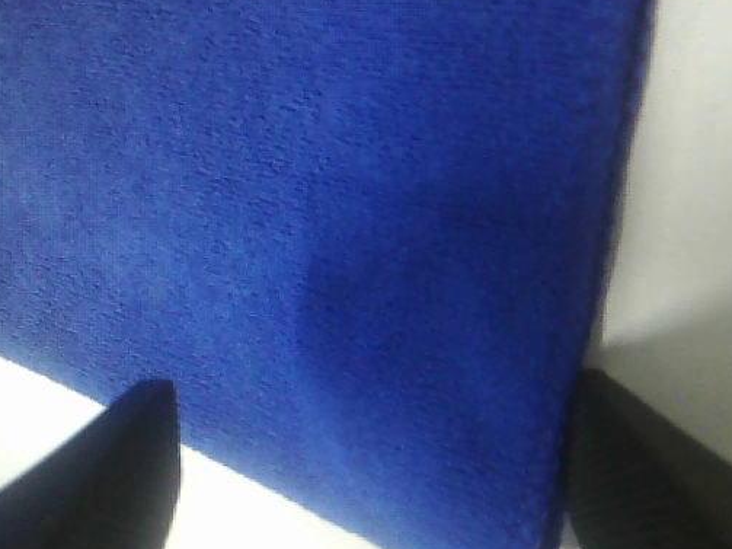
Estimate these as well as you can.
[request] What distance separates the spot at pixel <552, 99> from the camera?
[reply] 10.0 cm
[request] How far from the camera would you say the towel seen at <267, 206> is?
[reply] 13.0 cm
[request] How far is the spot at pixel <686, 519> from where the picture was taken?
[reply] 8.3 cm
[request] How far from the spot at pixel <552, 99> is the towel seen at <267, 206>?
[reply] 5.4 cm
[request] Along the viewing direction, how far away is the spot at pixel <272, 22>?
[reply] 11.7 cm
